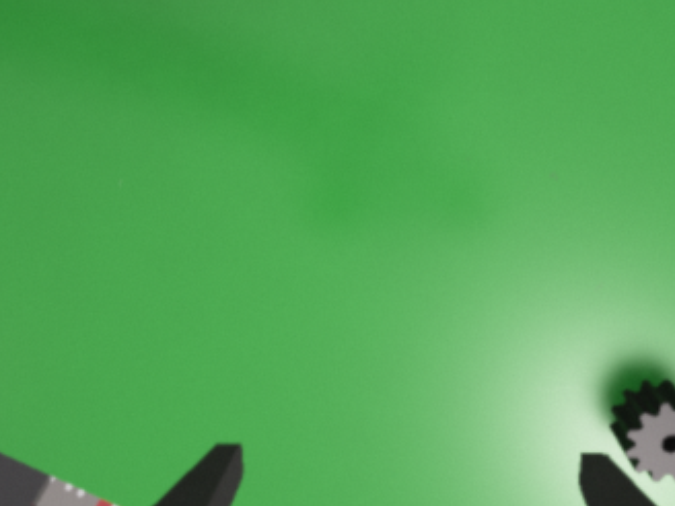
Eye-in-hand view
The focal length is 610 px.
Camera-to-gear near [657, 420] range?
~0.182 m.
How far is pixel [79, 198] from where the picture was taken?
~0.199 m.
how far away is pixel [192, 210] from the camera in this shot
~0.196 m.
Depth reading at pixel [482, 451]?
~0.209 m.
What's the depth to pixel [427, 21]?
~0.173 m.
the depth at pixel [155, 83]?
~0.186 m.
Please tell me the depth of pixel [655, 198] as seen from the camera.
~0.180 m.
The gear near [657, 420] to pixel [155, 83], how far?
~0.186 m.
